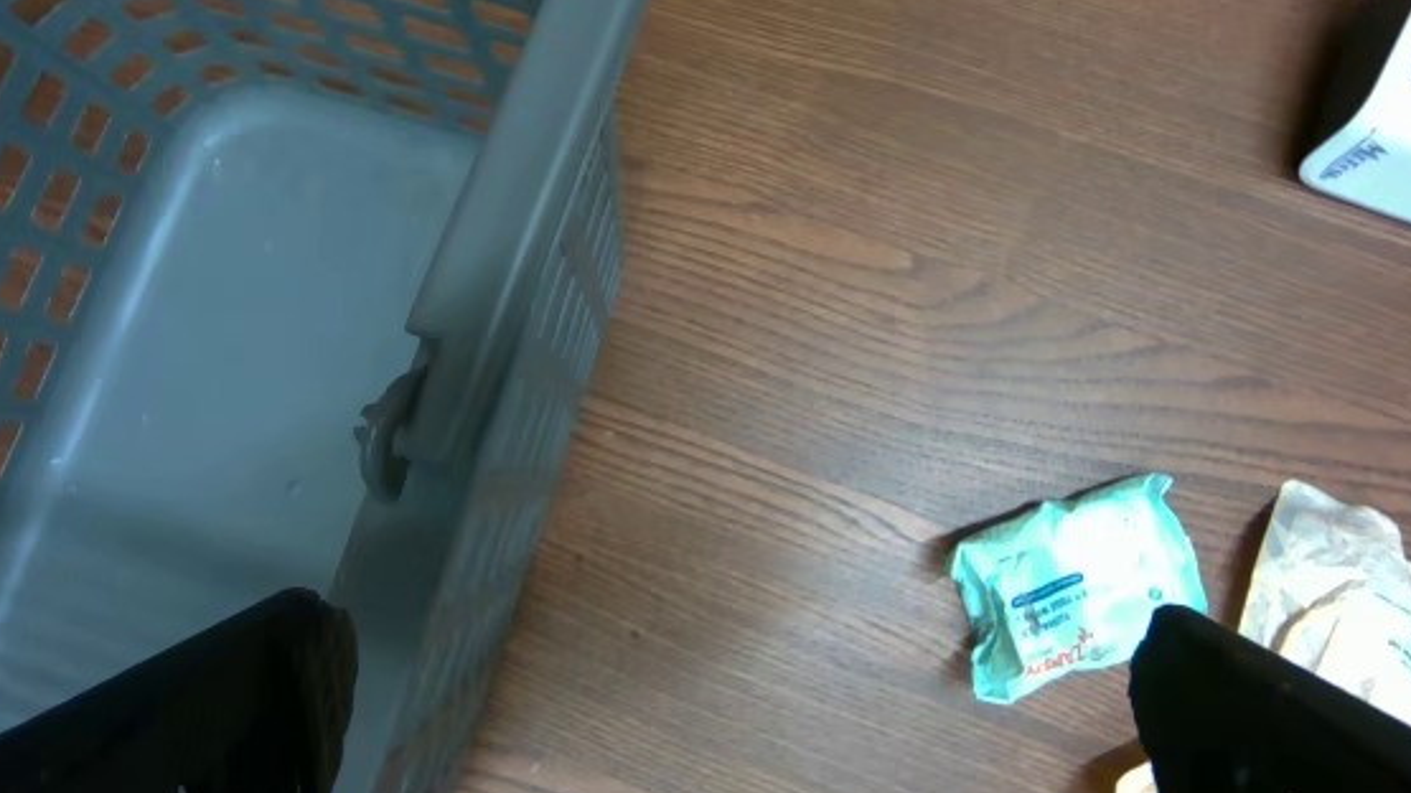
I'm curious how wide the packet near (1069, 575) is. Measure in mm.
74 mm

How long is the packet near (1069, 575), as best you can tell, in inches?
4.1 in

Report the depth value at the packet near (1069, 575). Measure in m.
0.366 m

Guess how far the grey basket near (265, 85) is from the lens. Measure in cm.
39.7 cm

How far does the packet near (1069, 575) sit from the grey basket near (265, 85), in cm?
44.1 cm

